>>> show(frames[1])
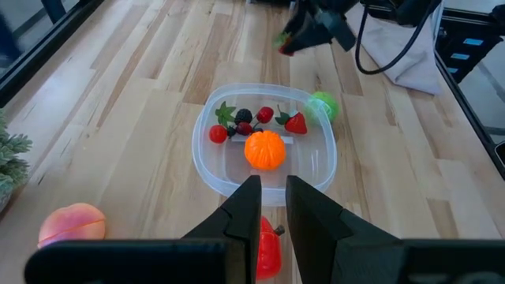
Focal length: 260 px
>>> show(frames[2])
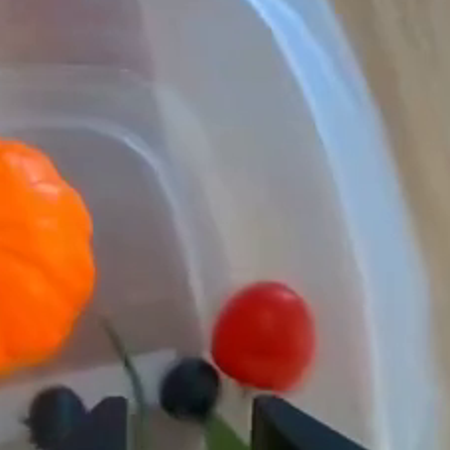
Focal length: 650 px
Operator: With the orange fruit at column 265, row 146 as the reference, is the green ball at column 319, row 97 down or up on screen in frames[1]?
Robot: up
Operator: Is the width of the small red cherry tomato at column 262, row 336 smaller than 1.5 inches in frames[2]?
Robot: Yes
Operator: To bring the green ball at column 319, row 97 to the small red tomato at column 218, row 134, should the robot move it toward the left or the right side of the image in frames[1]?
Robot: left
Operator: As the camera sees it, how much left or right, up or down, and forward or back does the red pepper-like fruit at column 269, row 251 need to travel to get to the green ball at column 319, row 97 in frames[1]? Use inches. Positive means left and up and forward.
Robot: (-3.3, 6.7, 5.4)
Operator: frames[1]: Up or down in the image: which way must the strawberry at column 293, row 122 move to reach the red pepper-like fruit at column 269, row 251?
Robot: down
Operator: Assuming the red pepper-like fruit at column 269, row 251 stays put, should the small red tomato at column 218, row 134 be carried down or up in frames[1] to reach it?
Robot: down
